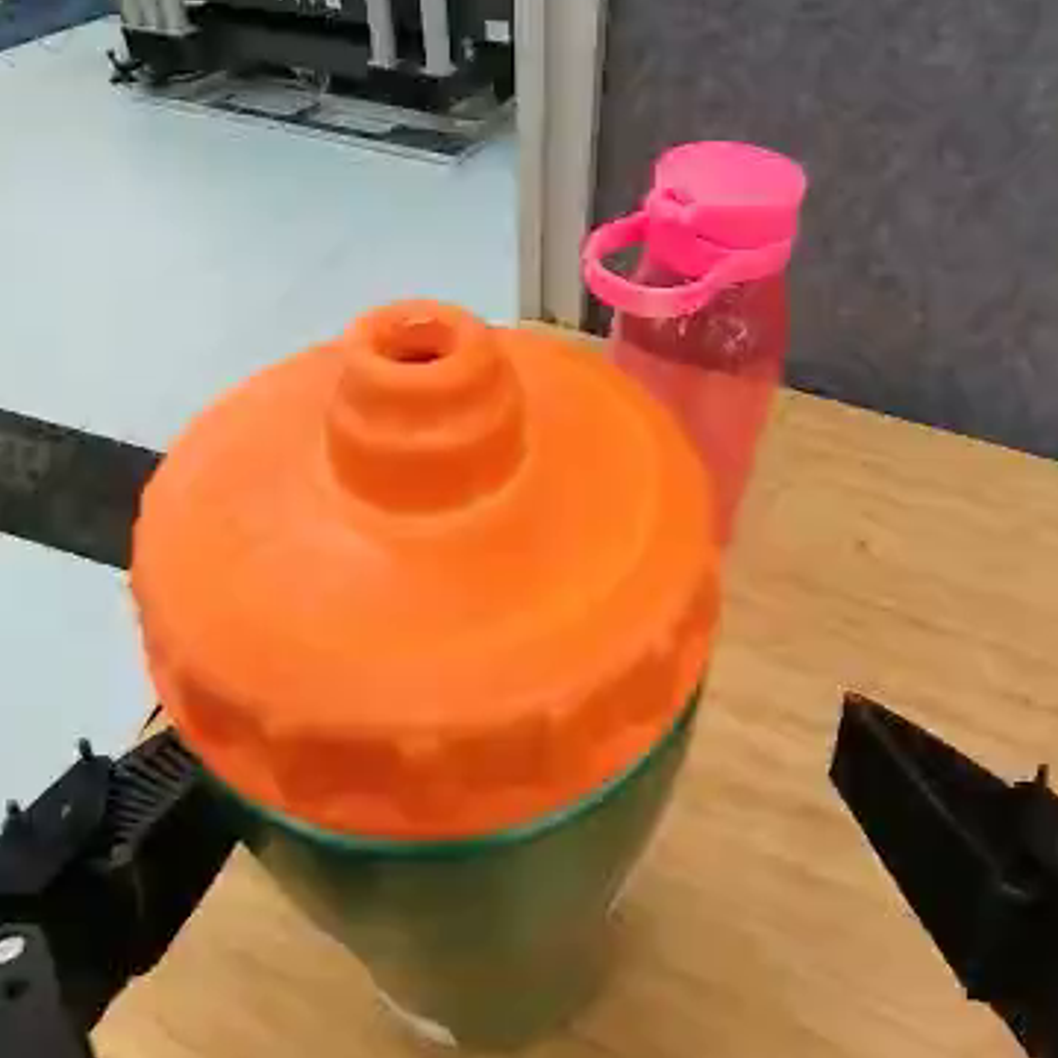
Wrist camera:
[INFO] the orange lid depth (from camera): 5 inches
[INFO] the orange lid grasp width: 4 inches
[INFO] the pink bottle range from camera: 9 inches
